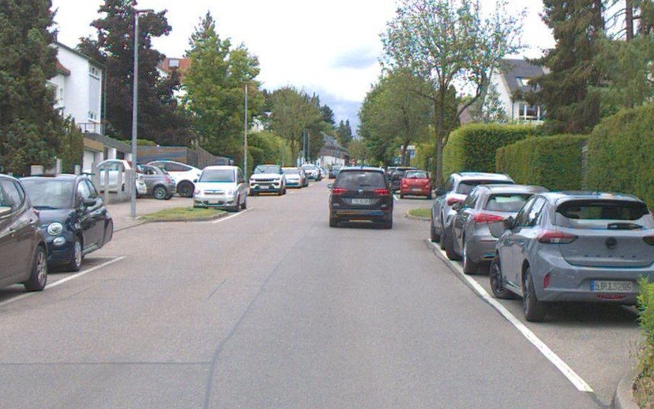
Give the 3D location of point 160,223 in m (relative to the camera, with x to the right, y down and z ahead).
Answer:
(-4.62, 0.50, 33.09)

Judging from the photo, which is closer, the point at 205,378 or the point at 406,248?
the point at 205,378

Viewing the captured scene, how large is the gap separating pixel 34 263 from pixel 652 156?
425 inches

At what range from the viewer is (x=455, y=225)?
2224 cm

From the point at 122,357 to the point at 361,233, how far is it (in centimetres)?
1943

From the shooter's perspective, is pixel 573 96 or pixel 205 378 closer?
pixel 205 378

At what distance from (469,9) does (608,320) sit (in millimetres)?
27278

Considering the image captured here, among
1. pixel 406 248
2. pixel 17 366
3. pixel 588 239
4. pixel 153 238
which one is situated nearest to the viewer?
pixel 17 366

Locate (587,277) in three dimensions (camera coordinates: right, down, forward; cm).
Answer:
(288, 77, 1302)

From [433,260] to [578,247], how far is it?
330 inches

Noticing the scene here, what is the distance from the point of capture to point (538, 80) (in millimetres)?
42412

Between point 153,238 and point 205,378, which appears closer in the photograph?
point 205,378

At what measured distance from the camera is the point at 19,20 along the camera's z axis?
40392mm

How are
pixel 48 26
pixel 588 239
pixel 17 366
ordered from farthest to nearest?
pixel 48 26 > pixel 588 239 > pixel 17 366

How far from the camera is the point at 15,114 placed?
40.2 meters

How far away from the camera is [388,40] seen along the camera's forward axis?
41.3 metres

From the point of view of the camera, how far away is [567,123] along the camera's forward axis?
41.0m

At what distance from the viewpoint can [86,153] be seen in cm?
4689

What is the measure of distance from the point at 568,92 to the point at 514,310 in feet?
92.7

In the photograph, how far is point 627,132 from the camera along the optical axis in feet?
74.5

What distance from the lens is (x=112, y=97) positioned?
77796 millimetres

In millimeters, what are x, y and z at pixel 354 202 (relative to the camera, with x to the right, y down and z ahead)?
(752, -59, 32127)

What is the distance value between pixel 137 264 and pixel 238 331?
333 inches
